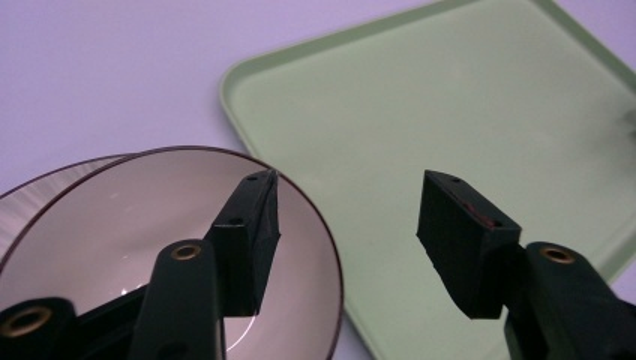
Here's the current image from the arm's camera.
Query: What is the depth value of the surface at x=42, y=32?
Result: Estimated at 22.9 centimeters.
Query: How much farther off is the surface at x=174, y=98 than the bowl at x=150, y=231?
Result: It's 7.4 centimeters farther away.
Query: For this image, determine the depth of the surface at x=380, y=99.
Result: Roughly 26.3 centimeters.
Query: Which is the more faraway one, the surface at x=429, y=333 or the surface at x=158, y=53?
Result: The surface at x=158, y=53, by depth.
